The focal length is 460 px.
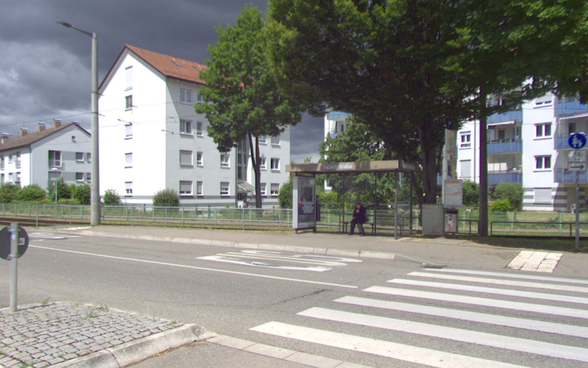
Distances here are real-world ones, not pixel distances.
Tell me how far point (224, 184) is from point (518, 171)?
26641 mm

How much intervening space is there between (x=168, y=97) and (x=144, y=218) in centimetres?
1112

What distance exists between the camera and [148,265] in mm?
10520

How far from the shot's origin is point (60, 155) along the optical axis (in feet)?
201

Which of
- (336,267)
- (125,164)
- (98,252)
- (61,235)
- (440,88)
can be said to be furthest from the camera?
(125,164)

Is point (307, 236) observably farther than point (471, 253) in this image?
Yes

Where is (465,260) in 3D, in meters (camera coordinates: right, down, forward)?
(4.03, 1.76, 11.14)

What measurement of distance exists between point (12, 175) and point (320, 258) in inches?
2561

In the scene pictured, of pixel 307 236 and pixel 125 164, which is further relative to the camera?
pixel 125 164

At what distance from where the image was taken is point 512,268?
1021 cm

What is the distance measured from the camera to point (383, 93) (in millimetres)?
15023

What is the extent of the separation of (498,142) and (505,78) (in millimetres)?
35537

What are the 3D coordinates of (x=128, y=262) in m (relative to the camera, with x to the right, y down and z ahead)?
(-4.10, 1.87, 11.19)

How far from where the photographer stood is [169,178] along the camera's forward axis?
40.2 metres

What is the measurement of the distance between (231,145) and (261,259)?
69.2 feet

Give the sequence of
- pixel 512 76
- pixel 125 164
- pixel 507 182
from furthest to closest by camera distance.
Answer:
pixel 125 164
pixel 507 182
pixel 512 76

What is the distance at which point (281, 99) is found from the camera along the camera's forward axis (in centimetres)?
3035

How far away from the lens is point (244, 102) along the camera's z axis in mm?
29818

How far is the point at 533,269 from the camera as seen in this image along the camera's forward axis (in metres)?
9.95

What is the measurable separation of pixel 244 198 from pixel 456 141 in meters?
35.3

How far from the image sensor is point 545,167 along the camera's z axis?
41.0 metres

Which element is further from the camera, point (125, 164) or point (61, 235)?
point (125, 164)

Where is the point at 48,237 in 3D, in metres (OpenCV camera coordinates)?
(-9.91, 2.08, 18.10)
